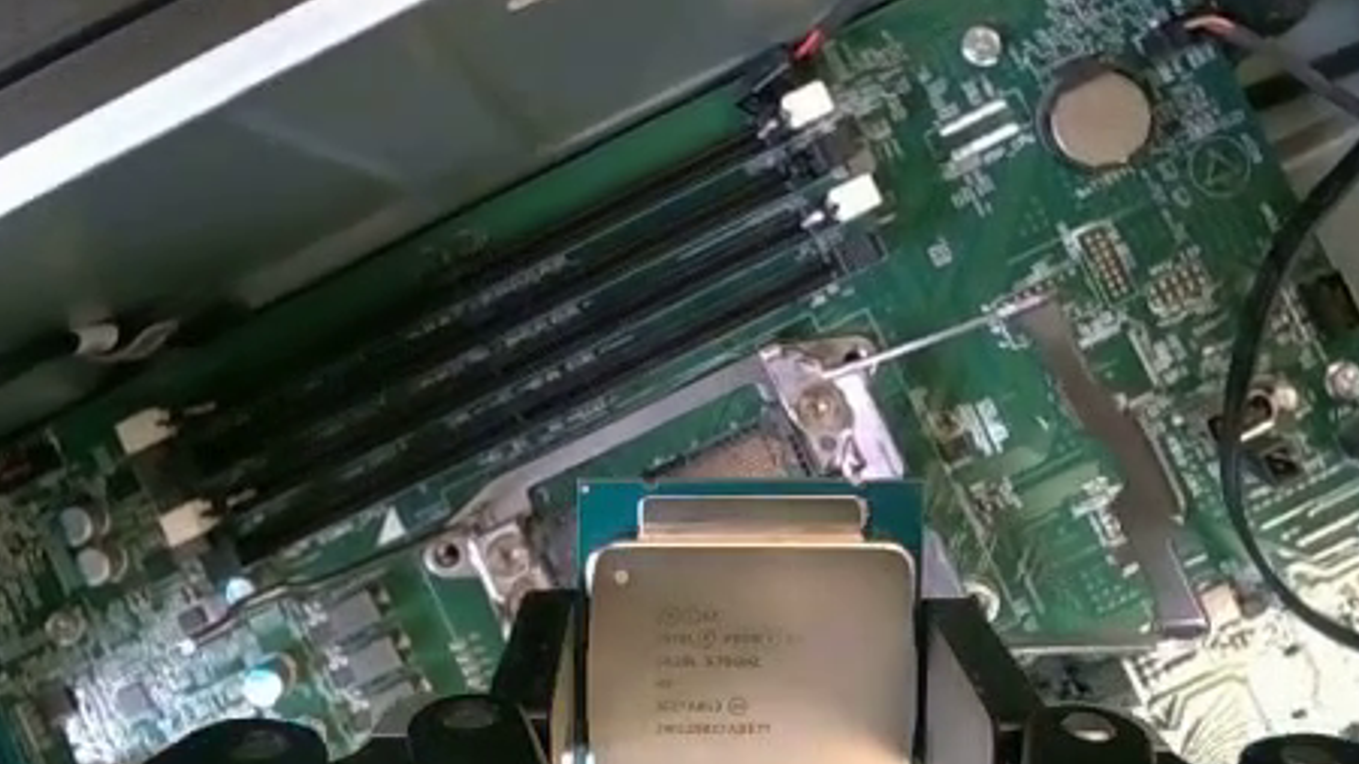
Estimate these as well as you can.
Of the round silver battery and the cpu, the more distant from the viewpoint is the round silver battery.
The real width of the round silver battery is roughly 2 cm.
